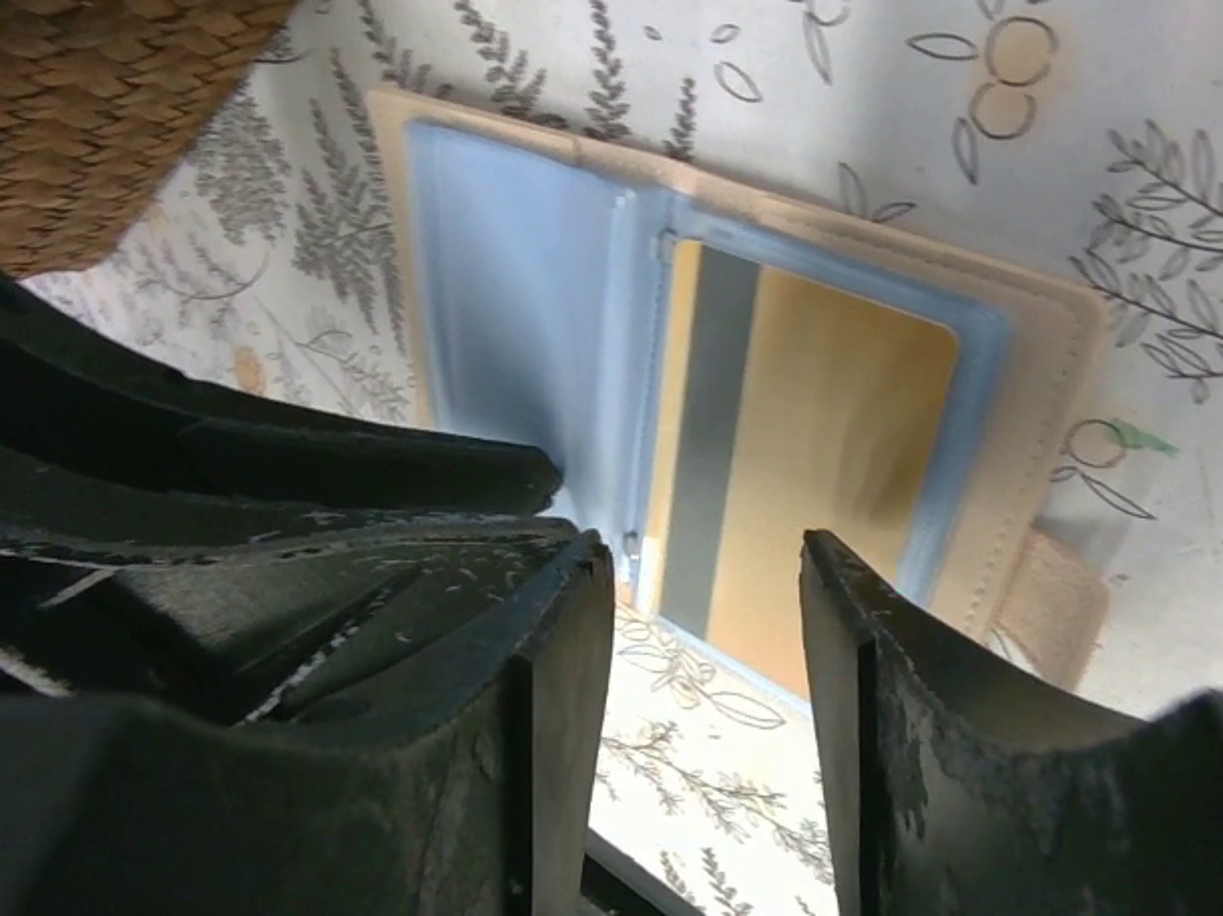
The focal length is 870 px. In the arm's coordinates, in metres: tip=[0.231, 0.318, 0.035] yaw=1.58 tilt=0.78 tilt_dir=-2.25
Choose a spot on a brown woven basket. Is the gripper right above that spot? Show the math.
Brown woven basket: pixel (55, 61)
Going straight down, the gripper lands at: (798, 488)
Error right in the picture ≈ -0.163 m
Error up in the picture ≈ 0.080 m
Picture right, in the arm's axes = (cos(yaw), sin(yaw)) = (cos(1.58), sin(1.58)) = (-0.009, 1.000)
Picture up, in the arm's axes = (-sin(yaw), cos(yaw)) = (-1.000, -0.009)
Move = error right × picture right + error up × picture up = -0.163 × (-0.009, 1.000) + 0.080 × (-1.000, -0.009) = (-0.079, -0.164) m
New position = tip + move = (0.231, 0.318) + (-0.079, -0.164) = (0.152, 0.154) m
Length of the move = √((-0.079)² + (-0.164)²) = 0.182 m
Lined up (within 0.02 m)? 0.182 ≥ 0.02, so no
